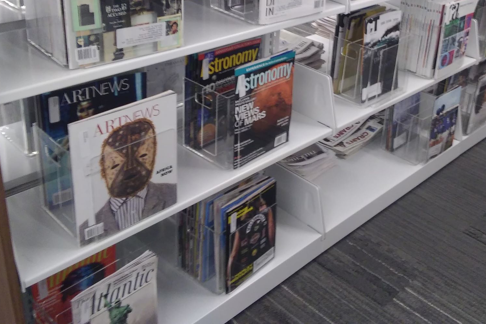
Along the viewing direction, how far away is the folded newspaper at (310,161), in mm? roughly 2692 mm
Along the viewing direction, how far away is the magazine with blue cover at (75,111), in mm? roughly 1890 mm
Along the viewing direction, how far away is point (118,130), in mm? roughly 1788 mm
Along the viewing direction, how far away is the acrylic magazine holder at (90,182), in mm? roughly 1765 mm
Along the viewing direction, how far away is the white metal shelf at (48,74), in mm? roughly 1690 mm
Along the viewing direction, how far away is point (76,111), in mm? roughly 1892 mm
